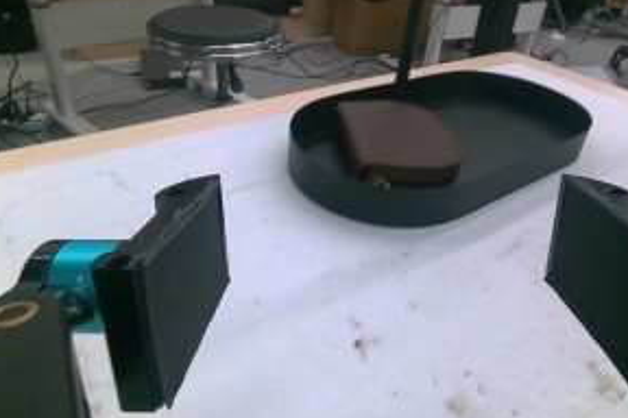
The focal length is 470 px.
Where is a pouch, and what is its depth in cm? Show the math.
Position in the image: (397, 142)
Endpoints: (345, 142), (461, 142)
Size in pixels = 461 − 345 = 116 px
Physical size ≈ 8.8 cm
Distance = focal length × physical size / size in pixels = 470 × 8.8 / 116 = 35.7 cm
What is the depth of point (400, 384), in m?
0.21
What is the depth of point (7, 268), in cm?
24.4
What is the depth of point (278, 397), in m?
0.20
